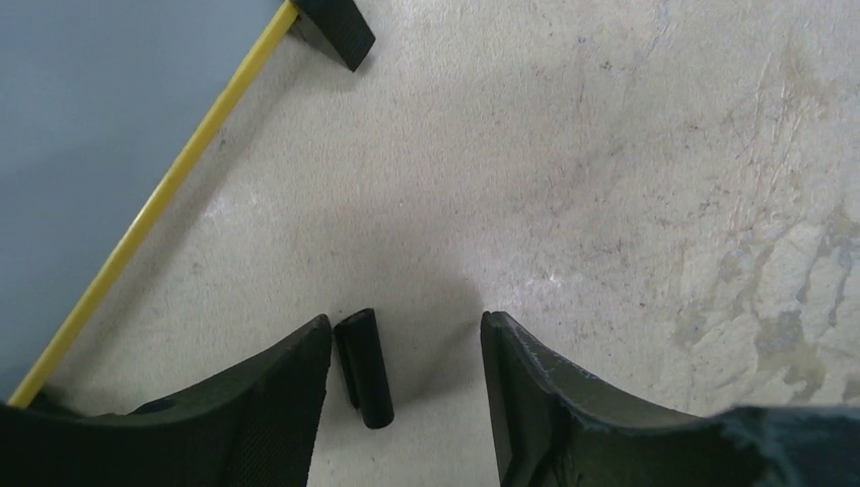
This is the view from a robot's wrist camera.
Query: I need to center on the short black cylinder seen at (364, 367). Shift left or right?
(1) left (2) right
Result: 1
